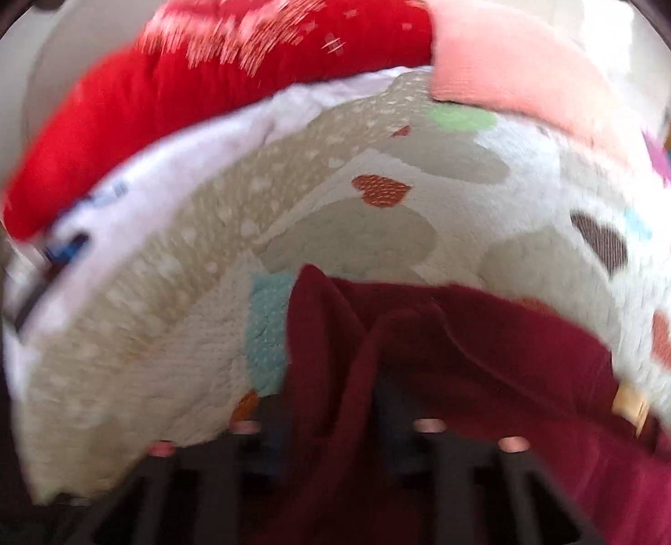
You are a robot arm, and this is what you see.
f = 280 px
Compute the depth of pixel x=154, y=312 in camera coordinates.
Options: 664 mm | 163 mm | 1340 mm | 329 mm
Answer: 163 mm
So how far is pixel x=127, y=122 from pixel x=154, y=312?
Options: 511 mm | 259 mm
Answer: 259 mm
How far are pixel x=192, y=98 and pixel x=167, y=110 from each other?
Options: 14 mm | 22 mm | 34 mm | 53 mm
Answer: 34 mm
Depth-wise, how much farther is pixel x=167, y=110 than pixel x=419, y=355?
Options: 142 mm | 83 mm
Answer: 142 mm
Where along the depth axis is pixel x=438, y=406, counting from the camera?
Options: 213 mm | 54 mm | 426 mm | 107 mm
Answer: 107 mm
